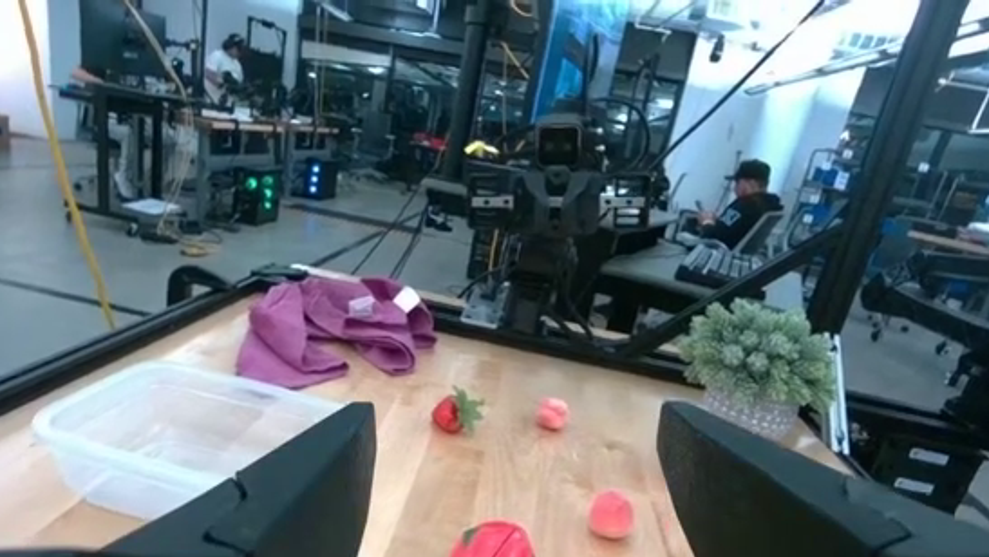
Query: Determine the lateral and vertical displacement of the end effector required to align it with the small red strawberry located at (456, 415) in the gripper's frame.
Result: 2.1 centimetres left; 19.1 centimetres down.
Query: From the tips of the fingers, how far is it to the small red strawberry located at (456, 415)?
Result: 41.3 centimetres.
